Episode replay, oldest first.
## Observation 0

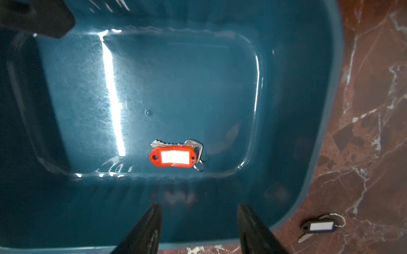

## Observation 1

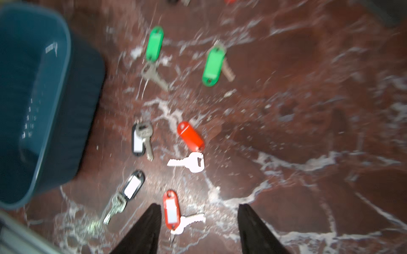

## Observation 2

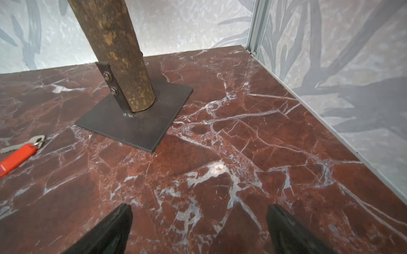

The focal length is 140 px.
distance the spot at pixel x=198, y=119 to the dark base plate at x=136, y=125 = 96mm
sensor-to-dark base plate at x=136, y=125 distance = 219mm
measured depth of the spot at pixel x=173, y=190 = 160mm
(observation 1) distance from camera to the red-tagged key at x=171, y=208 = 202mm
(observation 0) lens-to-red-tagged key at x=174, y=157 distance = 153mm
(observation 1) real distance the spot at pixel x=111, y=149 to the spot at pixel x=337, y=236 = 320mm
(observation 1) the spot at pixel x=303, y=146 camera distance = 173mm
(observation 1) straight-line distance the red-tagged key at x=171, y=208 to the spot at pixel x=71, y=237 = 193mm
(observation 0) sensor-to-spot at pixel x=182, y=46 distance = 126mm
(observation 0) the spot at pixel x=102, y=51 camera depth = 124mm
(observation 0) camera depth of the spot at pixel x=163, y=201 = 141mm
